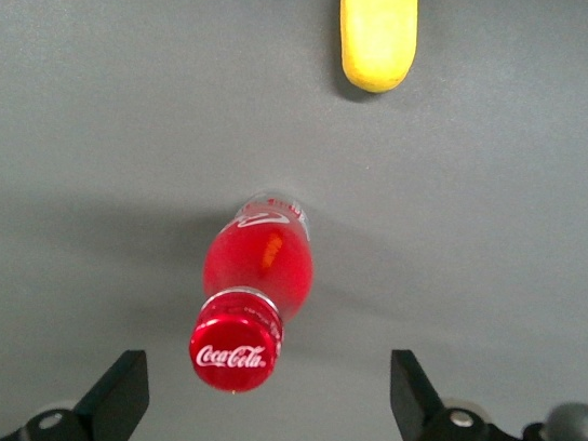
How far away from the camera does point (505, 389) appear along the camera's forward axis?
12.87 inches

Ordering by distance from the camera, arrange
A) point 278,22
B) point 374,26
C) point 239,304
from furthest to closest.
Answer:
1. point 278,22
2. point 374,26
3. point 239,304

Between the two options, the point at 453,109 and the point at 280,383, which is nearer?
the point at 453,109

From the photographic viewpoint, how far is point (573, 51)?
280 mm

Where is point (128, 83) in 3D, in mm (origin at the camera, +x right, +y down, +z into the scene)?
(-113, -93, 280)

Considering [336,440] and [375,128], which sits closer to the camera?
[375,128]

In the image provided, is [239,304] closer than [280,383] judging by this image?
Yes

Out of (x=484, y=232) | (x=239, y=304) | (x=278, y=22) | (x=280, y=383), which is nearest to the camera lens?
(x=239, y=304)

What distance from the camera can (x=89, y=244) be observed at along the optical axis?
0.30 meters

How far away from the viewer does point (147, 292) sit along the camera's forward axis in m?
0.31

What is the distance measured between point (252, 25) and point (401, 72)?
0.347 ft

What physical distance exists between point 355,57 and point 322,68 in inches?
1.75

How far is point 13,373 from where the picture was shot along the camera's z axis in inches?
12.59

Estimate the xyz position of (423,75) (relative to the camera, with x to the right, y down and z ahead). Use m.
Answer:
(0.088, -0.099, 0.282)

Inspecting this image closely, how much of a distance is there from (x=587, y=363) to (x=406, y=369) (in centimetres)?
28.8

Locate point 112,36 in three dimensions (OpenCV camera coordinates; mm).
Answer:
(-121, -124, 274)

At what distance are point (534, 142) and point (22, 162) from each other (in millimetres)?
361

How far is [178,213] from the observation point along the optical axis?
0.976ft

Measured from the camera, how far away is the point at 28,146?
0.943ft

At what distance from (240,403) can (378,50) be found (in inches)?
10.72

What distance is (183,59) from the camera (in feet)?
0.91

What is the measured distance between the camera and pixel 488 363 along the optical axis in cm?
32.2

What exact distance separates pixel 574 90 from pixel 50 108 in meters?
0.36
